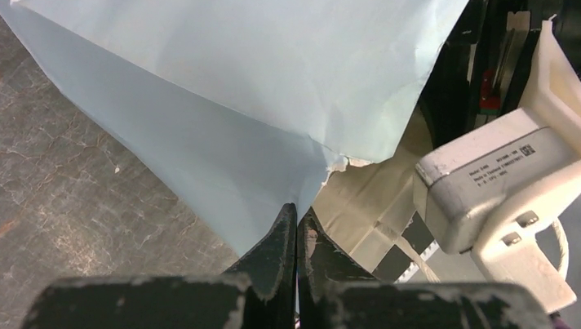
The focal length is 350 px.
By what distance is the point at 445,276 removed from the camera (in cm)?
46.6

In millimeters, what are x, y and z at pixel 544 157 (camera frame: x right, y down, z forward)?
(74, -2, 99)

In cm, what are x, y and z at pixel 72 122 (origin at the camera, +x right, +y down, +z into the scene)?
(-17.9, -3.4, 29.4)

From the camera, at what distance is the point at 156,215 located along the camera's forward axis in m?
0.319

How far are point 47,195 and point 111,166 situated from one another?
51 millimetres

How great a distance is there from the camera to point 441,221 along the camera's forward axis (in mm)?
109

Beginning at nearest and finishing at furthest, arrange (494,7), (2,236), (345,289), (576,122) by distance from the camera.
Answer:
(345,289)
(576,122)
(494,7)
(2,236)

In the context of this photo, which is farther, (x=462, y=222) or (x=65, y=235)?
(x=65, y=235)

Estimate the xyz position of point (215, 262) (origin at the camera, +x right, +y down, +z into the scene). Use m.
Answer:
(-0.072, 0.094, 0.341)

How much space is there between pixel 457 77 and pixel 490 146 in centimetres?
9.5

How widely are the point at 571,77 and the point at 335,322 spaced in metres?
0.116

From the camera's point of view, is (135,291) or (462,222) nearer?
(135,291)

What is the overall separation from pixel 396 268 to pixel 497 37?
1.116 feet

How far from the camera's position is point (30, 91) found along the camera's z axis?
283mm

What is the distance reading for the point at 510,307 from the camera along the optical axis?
0.031 m

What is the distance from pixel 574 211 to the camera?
0.611 m

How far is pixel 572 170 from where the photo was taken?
0.309ft

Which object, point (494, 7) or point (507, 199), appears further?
point (494, 7)

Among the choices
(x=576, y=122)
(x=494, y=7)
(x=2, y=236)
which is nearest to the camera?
(x=576, y=122)

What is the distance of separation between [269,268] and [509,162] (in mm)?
77

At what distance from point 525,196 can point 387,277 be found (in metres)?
0.353

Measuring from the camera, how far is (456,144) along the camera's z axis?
0.108 m

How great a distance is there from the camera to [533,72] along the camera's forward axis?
4.43 inches
